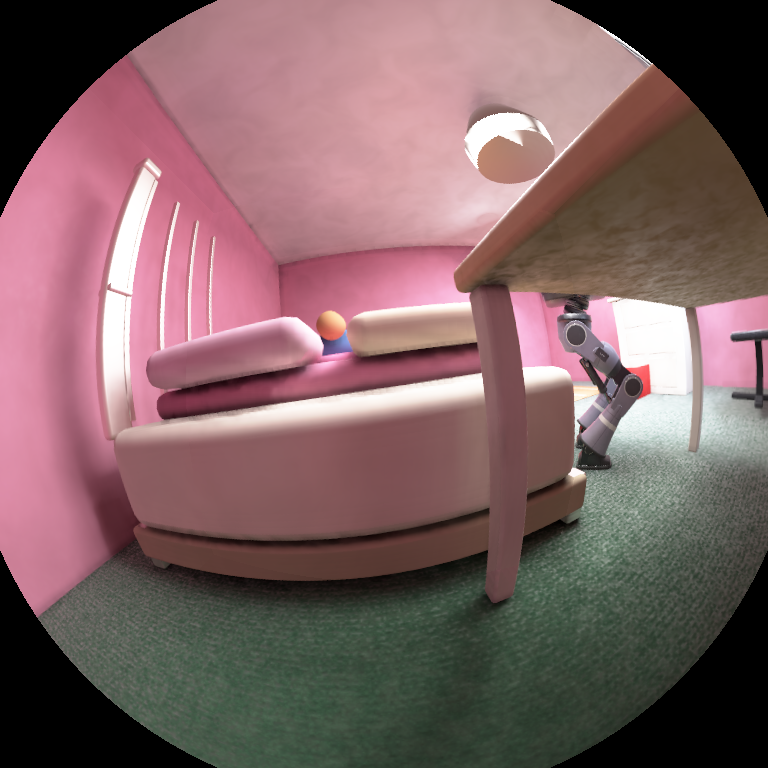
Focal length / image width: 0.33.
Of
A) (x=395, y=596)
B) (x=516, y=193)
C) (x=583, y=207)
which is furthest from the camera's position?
(x=516, y=193)

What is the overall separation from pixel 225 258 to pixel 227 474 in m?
2.36

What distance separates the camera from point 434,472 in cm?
52.5

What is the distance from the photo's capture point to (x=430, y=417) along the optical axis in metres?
0.52

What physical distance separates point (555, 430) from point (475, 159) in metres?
1.80

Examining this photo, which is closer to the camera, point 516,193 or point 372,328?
point 372,328

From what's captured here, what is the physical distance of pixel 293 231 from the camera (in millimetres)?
2856

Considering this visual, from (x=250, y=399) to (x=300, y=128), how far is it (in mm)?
2217

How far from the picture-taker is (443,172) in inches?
80.08

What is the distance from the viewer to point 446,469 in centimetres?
52.7

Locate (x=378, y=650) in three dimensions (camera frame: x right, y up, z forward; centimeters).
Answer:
(-1.2, -57.0, 32.2)

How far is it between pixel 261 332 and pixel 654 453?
5.800 ft

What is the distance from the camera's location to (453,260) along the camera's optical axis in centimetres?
395.6

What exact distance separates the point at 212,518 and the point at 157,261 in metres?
1.56

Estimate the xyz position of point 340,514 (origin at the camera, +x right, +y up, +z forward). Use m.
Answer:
(-0.098, -0.295, 0.512)

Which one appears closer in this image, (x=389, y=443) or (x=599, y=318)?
(x=389, y=443)

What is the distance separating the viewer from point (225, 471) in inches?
19.21

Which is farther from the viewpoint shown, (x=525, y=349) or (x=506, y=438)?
(x=525, y=349)

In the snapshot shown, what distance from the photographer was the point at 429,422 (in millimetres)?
521

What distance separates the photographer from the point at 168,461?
0.47 m

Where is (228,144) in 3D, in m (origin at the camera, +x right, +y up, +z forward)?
(-1.301, 2.004, 1.121)

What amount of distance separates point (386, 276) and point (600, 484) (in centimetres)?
393.3

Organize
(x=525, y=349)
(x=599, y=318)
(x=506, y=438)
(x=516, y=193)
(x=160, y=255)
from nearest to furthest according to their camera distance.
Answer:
(x=506, y=438) → (x=160, y=255) → (x=516, y=193) → (x=599, y=318) → (x=525, y=349)
